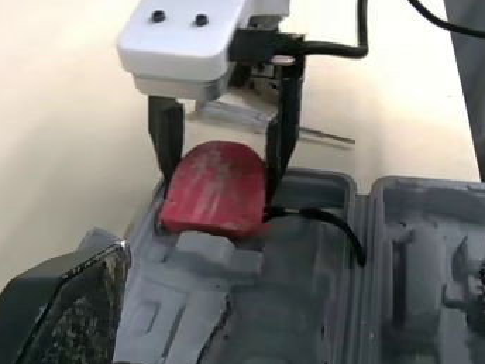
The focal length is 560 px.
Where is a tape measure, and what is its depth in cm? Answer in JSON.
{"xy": [213, 185], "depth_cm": 31.8}
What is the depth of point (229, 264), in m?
0.291
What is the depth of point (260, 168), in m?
0.329
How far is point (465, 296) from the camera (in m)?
0.267
